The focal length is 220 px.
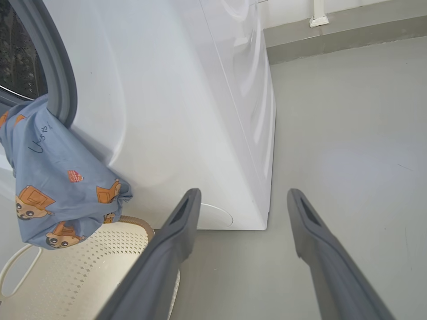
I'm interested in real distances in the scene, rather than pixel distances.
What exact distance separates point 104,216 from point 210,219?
178mm

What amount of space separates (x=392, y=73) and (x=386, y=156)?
0.322 meters

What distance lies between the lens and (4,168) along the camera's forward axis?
0.423m

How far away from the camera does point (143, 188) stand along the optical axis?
369 millimetres

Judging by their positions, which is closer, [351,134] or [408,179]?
[408,179]

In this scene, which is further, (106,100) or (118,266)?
(118,266)

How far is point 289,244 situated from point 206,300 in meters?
0.182

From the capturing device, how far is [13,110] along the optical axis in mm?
335

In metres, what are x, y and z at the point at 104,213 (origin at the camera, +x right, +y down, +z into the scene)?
(-0.164, 0.080, 0.347)

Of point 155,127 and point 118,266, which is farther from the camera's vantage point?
point 118,266

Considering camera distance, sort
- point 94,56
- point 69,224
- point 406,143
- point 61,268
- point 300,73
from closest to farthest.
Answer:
point 94,56
point 69,224
point 406,143
point 61,268
point 300,73

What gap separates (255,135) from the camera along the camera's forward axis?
1.209 feet

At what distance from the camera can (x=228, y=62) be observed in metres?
0.257

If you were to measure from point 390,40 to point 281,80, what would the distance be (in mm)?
396

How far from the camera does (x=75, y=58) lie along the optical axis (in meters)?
0.230

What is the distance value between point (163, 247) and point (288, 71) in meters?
0.839

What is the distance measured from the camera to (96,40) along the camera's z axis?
203 mm

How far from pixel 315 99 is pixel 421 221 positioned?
1.354 ft

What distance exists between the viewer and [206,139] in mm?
254

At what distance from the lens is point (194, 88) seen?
0.672ft

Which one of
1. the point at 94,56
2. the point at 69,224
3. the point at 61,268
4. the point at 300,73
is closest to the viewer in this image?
the point at 94,56

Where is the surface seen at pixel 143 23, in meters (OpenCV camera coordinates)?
(-0.054, -0.105, 0.169)

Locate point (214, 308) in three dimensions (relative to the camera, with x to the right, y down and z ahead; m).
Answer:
(0.003, 0.258, 0.378)
